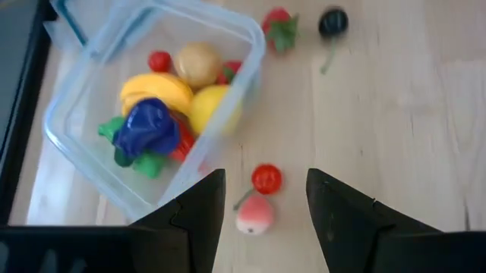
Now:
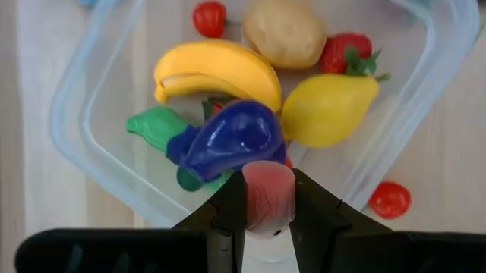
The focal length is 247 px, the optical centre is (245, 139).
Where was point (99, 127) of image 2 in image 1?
[87, 137]
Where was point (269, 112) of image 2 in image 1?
[163, 105]
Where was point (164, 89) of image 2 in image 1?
[125, 105]
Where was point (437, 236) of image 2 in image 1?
on the gripper
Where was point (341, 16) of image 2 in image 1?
[243, 54]
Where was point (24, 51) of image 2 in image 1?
[54, 90]
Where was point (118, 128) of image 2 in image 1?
[99, 137]
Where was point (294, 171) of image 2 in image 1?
on the gripper
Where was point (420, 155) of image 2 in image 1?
[296, 145]
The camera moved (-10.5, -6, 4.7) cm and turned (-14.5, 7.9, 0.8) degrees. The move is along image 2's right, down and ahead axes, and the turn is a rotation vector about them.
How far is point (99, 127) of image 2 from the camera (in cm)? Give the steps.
In image 1: (87, 137)
Lens distortion: small
With the camera's turn undone = (87, 137) rotated by (14.5, -7.9, -0.8) degrees = (26, 72)
Parallax in x = 26 − 99 = -73 px
Pixels from centre = 26 − 245 = -219 px
Depth = (focal length × move right − pixels from centre × move ahead) ÷ parallax = (247 × (-10.5) − (-219) × 4.7) ÷ (-73) = (-2593.5 − (-1029.3)) ÷ (-73) = -1564.2 ÷ (-73) = 21.4 cm
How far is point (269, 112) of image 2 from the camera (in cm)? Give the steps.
In image 1: (163, 105)
Lens distortion: small
With the camera's turn undone = (163, 105) rotated by (14.5, -7.9, -0.8) degrees = (114, 35)
Parallax in x = 114 − 269 = -155 px
Pixels from centre = 114 − 245 = -131 px
Depth = (focal length × move right − pixels from centre × move ahead) ÷ parallax = (247 × (-10.5) − (-131) × 4.7) ÷ (-155) = (-2593.5 − (-615.7)) ÷ (-155) = -1977.8 ÷ (-155) = 12.8 cm
